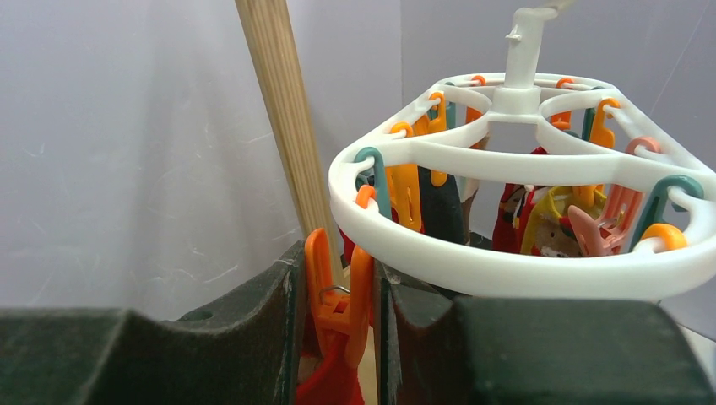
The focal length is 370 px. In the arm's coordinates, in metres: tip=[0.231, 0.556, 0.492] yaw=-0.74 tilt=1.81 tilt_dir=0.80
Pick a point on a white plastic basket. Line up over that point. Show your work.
White plastic basket: pixel (642, 274)
Going straight down, the gripper lands at: (339, 249)
Offset right in the image ≈ 0.087 m
Offset up in the image ≈ -0.042 m
Image right, in the arm's axes = (cos(yaw), sin(yaw)) = (cos(-0.74), sin(-0.74)) = (0.738, -0.674)
Image up, in the arm's axes = (-sin(yaw), cos(yaw)) = (0.674, 0.738)
Move = offset right × image right + offset up × image up = 0.087 × (0.738, -0.674) + (-0.042) × (0.674, 0.738) = (0.036, -0.090) m
Goal = tip + move = (0.231, 0.556) + (0.036, -0.090) = (0.267, 0.466) m
Distance to move = √(0.036² + (-0.090)²) = 0.097 m
Lined up before moving (within 0.02 m)? 0.097 ≥ 0.02, so no
